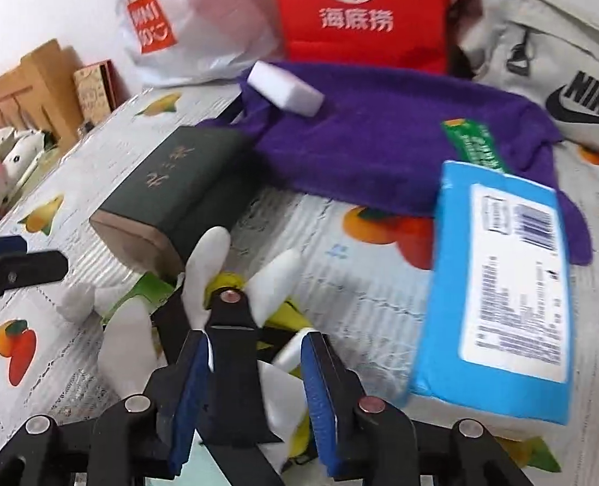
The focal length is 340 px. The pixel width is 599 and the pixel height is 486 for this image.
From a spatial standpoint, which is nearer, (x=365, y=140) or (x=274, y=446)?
(x=274, y=446)

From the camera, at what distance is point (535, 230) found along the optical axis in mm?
165

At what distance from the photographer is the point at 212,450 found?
0.383 ft

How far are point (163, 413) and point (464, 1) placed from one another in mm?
529

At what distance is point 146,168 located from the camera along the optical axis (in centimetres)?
23.5

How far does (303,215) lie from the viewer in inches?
10.68

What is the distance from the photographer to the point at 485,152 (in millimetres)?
290

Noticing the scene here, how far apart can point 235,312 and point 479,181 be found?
0.169 metres

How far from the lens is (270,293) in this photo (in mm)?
179

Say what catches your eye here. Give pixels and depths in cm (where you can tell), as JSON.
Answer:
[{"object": "blue tissue pack", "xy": [503, 277], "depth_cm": 15.0}, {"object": "dark green box", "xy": [171, 179], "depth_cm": 22.0}, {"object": "white soft toy", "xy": [204, 261], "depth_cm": 19.1}, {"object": "wooden rack", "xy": [40, 81], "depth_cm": 65.6}, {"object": "black strap", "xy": [237, 375], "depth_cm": 13.7}, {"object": "beige Nike bag", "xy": [574, 81]}]

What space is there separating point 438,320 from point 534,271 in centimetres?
6.8

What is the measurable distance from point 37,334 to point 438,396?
0.297 metres

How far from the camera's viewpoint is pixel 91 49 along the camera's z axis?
2.198 feet

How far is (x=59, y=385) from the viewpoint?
0.610 feet

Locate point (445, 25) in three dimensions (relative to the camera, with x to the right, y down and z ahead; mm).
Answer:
(191, -267, 325)

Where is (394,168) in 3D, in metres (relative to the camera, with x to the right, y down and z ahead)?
(0.072, -0.056, 0.240)

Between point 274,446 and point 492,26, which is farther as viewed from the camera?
point 492,26

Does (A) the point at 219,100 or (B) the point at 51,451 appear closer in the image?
(B) the point at 51,451
